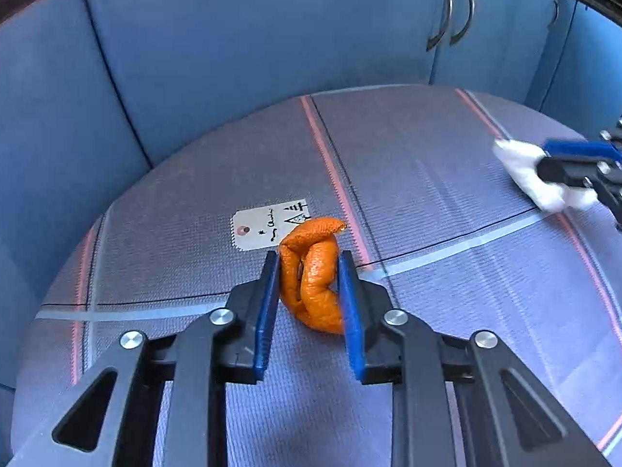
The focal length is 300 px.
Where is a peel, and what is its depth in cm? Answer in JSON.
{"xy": [313, 282], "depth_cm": 11.2}
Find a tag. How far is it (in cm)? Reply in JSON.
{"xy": [262, 226], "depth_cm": 15.9}
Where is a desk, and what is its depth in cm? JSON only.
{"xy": [455, 316], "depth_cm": 12.3}
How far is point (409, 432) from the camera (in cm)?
4.0
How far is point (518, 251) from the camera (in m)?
0.14
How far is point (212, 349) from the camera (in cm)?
6.3
